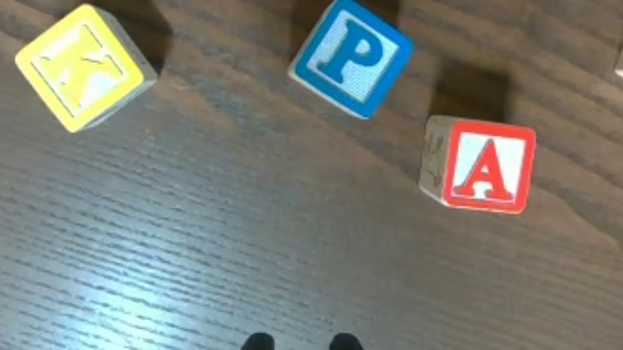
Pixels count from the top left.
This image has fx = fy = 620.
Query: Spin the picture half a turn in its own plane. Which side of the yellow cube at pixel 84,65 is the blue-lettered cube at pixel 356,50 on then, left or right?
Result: left
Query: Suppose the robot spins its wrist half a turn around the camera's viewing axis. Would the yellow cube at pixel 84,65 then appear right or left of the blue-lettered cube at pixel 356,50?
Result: right
